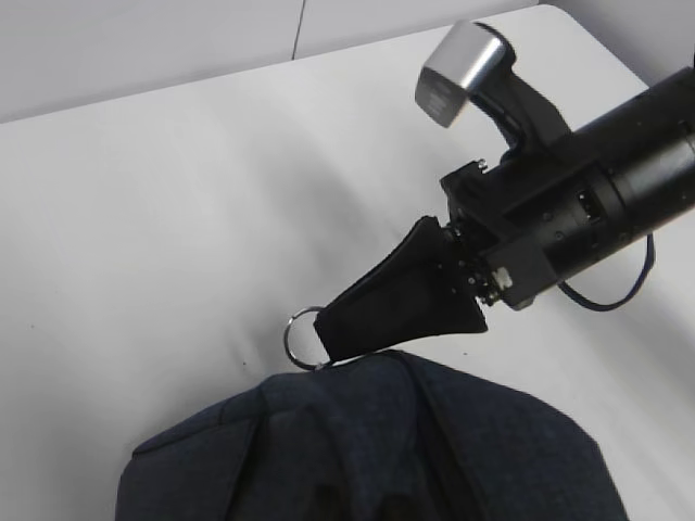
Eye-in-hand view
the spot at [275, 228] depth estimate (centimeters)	42.6
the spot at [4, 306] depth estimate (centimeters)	34.8
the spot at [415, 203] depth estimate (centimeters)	47.4
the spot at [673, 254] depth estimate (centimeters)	49.2
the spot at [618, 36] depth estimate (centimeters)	65.9
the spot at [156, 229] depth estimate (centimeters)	40.2
